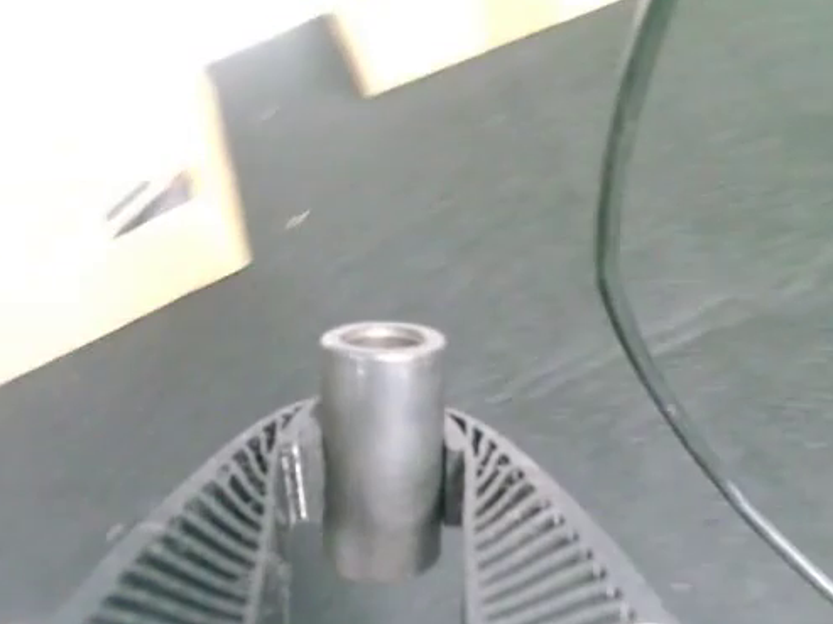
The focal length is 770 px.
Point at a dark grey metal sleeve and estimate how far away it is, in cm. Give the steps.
Pixel: (382, 452)
Edges: (378, 580), (384, 322)
Apparent span = sqrt((384 - 378)^2 + (580 - 322)^2) = 258 px
Actual span: about 3.9 cm
Depth = focal length * actual span / apparent span = 770 * 3.9 / 258 = 11.6 cm
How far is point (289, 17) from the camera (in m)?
0.477
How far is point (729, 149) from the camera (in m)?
0.305
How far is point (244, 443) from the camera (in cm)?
11.2
